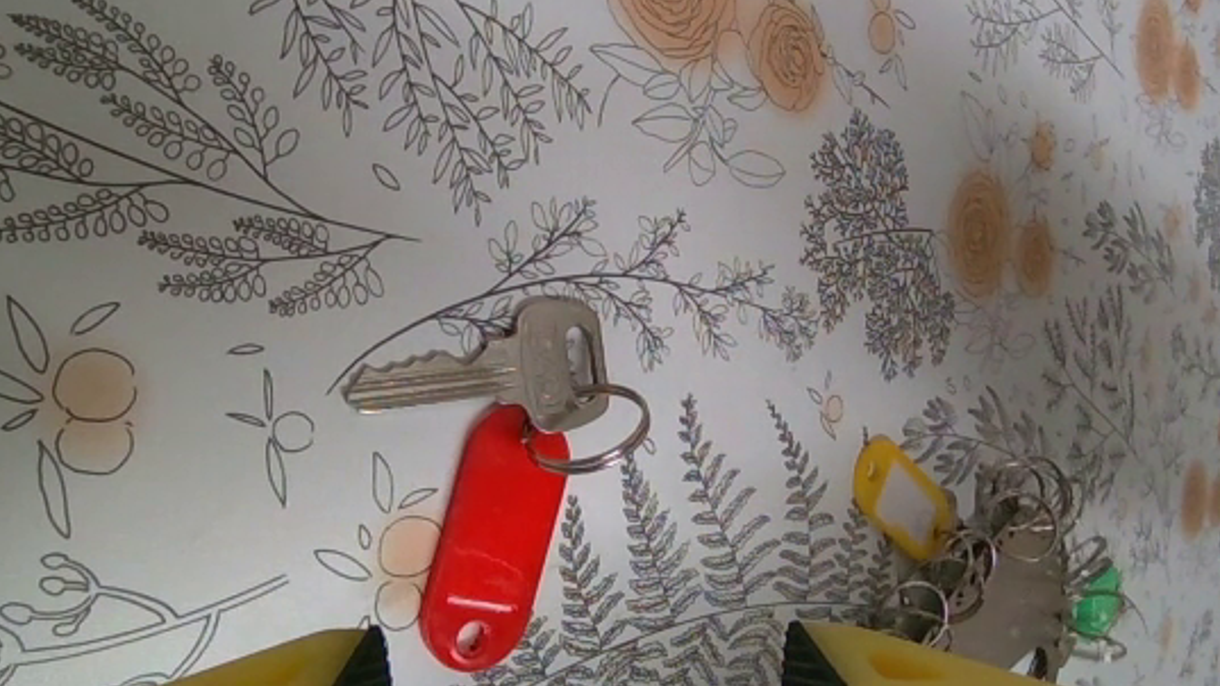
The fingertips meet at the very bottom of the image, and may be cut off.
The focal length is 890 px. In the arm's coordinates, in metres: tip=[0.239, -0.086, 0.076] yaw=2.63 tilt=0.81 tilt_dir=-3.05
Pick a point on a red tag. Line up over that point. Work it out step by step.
Red tag: at (491, 534)
Where the gripper would land: (325, 548)
Gap right in the image: about 0.030 m
Gap up in the image: about -0.003 m
Image right, in the arm's axes = (cos(yaw), sin(yaw)) = (cos(2.63), sin(2.63)) = (-0.872, 0.490)
Image up, in the arm's axes = (-sin(yaw), cos(yaw)) = (-0.490, -0.872)
Move = gap right * image right + gap up * image up = 0.030 * (-0.872, 0.490) + (-0.003) * (-0.490, -0.872) = (-0.025, 0.017) m
Target = tip + move = (0.239, -0.086) + (-0.025, 0.017) = (0.214, -0.069) m
Length of the move = sqrt((-0.025)^2 + 0.017^2) = 0.030 m
Lined up to begin with (within 0.02 m)? 0.030 >= 0.02, so no
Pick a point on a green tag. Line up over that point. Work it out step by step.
Green tag: at (1093, 596)
Where the gripper would land: (325, 548)
Gap right in the image: about 0.319 m
Gap up in the image: about -0.078 m
Image right, in the arm's axes = (cos(yaw), sin(yaw)) = (cos(2.63), sin(2.63)) = (-0.872, 0.490)
Image up, in the arm's axes = (-sin(yaw), cos(yaw)) = (-0.490, -0.872)
Move = gap right * image right + gap up * image up = 0.319 * (-0.872, 0.490) + (-0.078) * (-0.490, -0.872) = (-0.240, 0.224) m
Target = tip + move = (0.239, -0.086) + (-0.240, 0.224) = (-0.001, 0.138) m
Length of the move = sqrt((-0.240)^2 + 0.224^2) = 0.328 m
Lined up to begin with (within 0.02 m)? 0.328 >= 0.02, so no
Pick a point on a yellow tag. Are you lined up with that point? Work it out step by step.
Yellow tag: at (905, 494)
Where the gripper would land: (325, 548)
Gap right in the image: about 0.177 m
Gap up in the image: about -0.017 m (as if seen from straight overhead; perspective puts the point's pixel above the landing spot)
Image right, in the arm's axes = (cos(yaw), sin(yaw)) = (cos(2.63), sin(2.63)) = (-0.872, 0.490)
Image up, in the arm's axes = (-sin(yaw), cos(yaw)) = (-0.490, -0.872)
Move = gap right * image right + gap up * image up = 0.177 * (-0.872, 0.490) + (-0.017) * (-0.490, -0.872) = (-0.146, 0.102) m
Target = tip + move = (0.239, -0.086) + (-0.146, 0.102) = (0.093, 0.016) m
Length of the move = sqrt((-0.146)^2 + 0.102^2) = 0.178 m
Lined up (within 0.02 m)? 0.178 >= 0.02, so no
